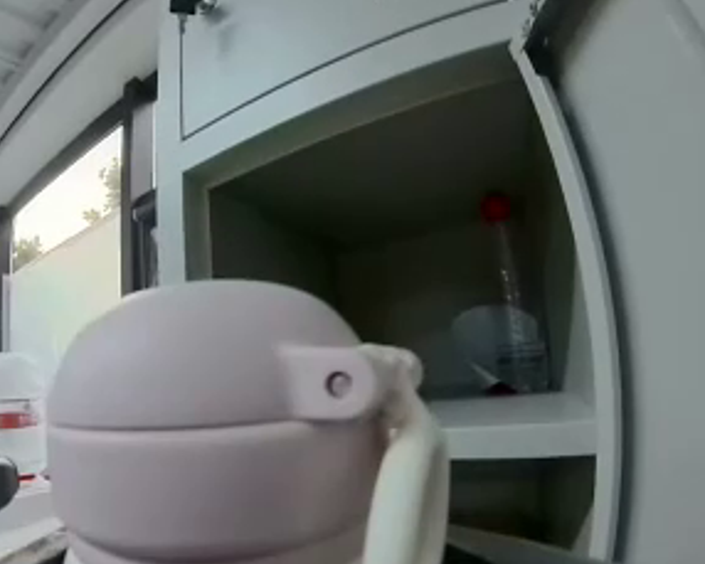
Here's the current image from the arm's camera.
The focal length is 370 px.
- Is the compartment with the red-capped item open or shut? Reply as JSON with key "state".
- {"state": "open"}
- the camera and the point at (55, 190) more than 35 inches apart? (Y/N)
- Y
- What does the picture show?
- A pale pink lidded flask with a white handle is close to the camera, in front of a light-coloured cabinet holding a clear bottle with a red cap, with a window to the left.
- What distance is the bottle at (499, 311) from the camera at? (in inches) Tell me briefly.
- That's 18.6 inches.
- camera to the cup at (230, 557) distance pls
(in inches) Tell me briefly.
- Maybe 1.5 inches.
